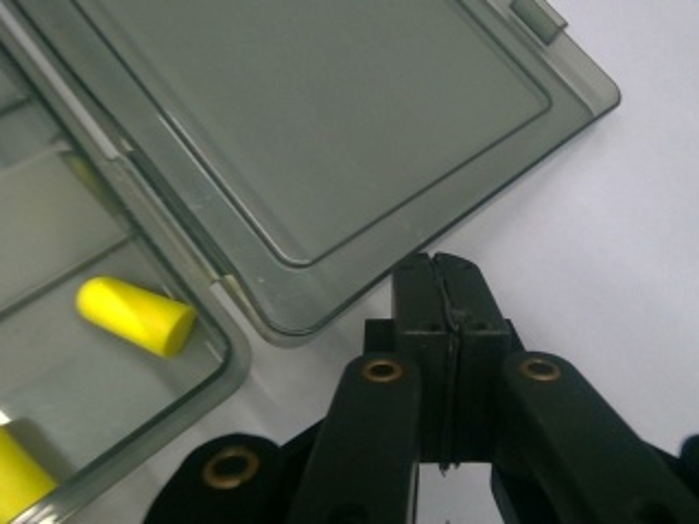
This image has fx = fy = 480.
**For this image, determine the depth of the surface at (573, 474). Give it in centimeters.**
4.9 centimeters

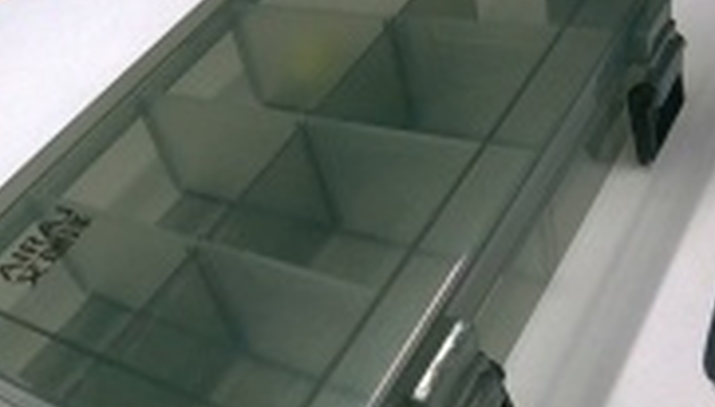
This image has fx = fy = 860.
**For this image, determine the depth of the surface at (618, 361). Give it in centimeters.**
20.2 centimeters

